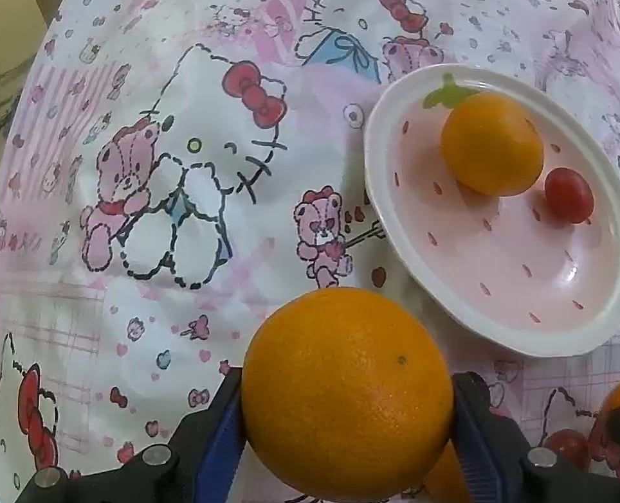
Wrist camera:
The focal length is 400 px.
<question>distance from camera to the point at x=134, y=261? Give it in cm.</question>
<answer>The camera sees the point at x=134, y=261 at a depth of 17.0 centimetres.</answer>
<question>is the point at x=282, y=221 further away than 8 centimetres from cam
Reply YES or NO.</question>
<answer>YES</answer>
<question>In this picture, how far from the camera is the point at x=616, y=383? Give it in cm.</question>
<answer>The point at x=616, y=383 has a depth from the camera of 18.0 centimetres.</answer>
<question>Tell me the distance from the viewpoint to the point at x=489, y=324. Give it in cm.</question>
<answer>The point at x=489, y=324 sits 16.9 centimetres from the camera.</answer>
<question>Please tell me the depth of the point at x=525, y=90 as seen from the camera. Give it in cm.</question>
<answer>In this image, the depth of the point at x=525, y=90 is roughly 23.9 centimetres.</answer>
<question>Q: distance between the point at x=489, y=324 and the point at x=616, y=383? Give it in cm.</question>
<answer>The distance from the point at x=489, y=324 to the point at x=616, y=383 is 11.3 centimetres.</answer>
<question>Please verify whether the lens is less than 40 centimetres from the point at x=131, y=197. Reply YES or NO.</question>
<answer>YES</answer>
